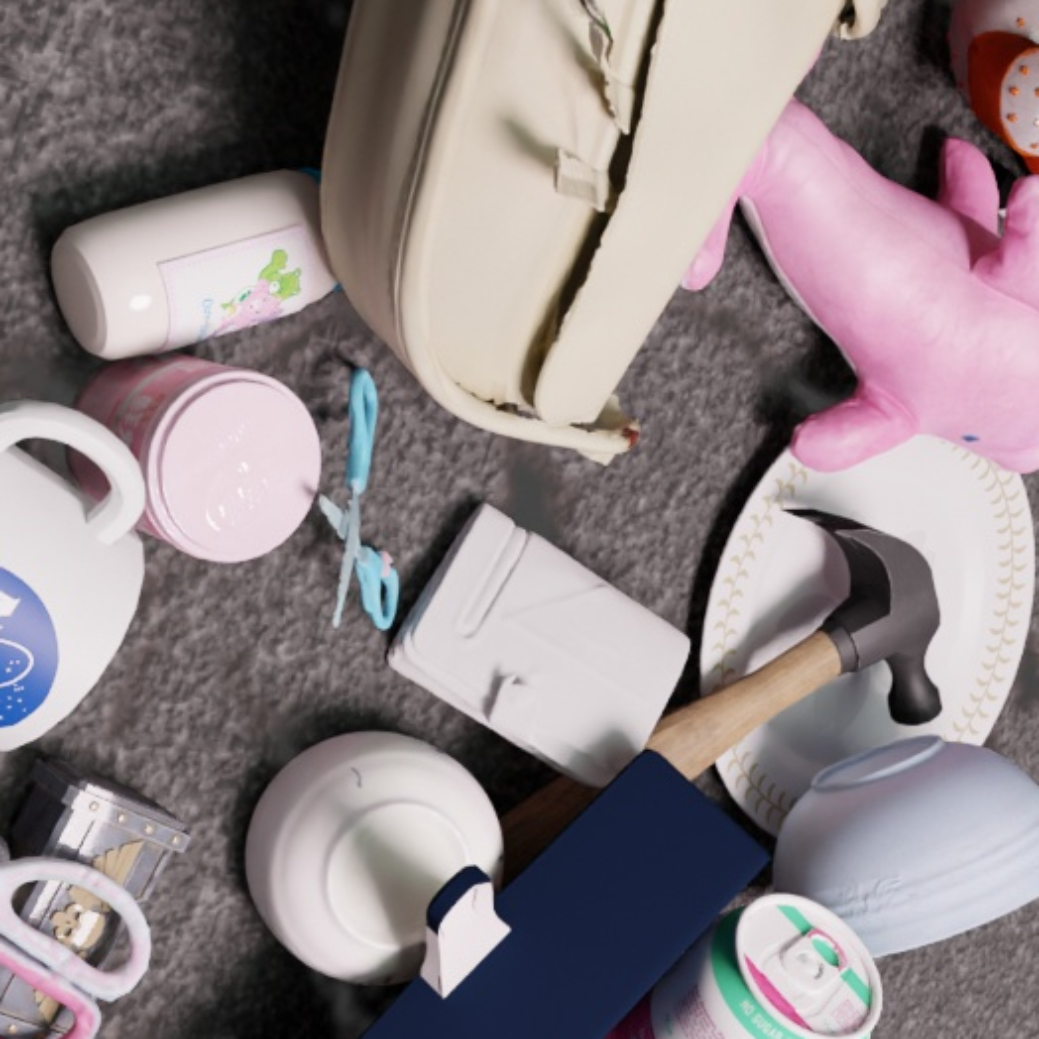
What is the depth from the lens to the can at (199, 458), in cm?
64.9
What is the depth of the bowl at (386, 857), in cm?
74.0
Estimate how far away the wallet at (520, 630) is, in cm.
77.1
